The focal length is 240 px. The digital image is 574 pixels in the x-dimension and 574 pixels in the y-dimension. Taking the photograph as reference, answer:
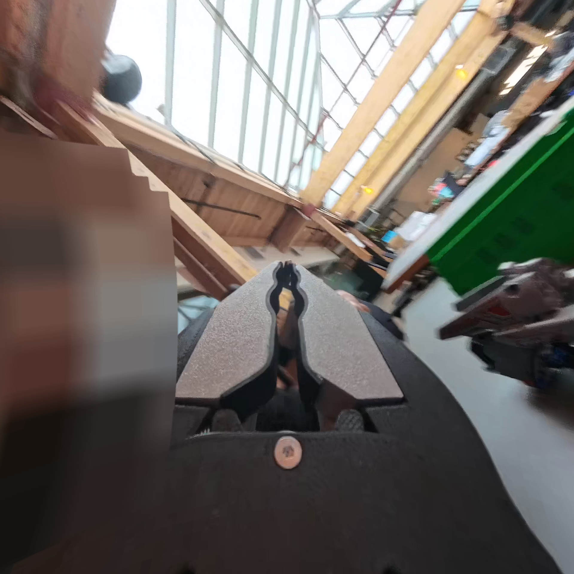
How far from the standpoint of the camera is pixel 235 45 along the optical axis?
3.738 meters

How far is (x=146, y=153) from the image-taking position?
254.9 cm

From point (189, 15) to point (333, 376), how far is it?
473.2cm

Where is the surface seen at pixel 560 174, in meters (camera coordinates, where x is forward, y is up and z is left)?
(0.256, 0.120, -0.290)

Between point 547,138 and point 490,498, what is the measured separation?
58.2 cm

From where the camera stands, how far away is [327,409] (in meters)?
0.071

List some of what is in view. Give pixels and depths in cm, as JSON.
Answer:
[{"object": "green bin", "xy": [512, 217], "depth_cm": 27.9}]

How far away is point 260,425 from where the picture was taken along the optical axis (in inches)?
13.67

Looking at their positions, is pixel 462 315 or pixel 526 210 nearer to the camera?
pixel 462 315

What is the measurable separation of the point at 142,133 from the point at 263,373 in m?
2.858

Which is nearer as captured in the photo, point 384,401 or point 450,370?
point 384,401

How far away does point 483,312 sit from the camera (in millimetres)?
173

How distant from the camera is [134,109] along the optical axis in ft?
8.807

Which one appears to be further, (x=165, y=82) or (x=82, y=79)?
(x=165, y=82)

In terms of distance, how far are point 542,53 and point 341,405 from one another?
25.475 ft

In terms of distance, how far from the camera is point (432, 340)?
1.334 feet

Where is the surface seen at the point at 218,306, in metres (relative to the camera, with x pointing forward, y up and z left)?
(0.097, -0.008, 0.028)

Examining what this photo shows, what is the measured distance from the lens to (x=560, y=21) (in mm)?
4325
